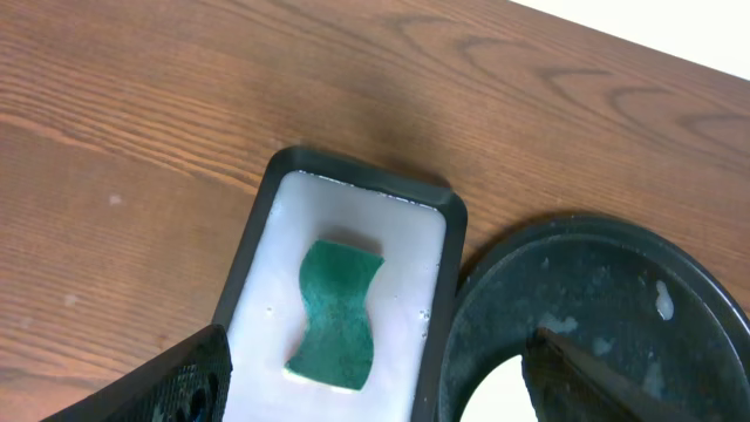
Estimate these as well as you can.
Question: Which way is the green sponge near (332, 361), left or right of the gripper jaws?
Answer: left

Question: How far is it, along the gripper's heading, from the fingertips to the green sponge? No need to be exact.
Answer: 6 in

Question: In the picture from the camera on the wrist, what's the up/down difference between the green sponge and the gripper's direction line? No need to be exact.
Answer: down: 7 in

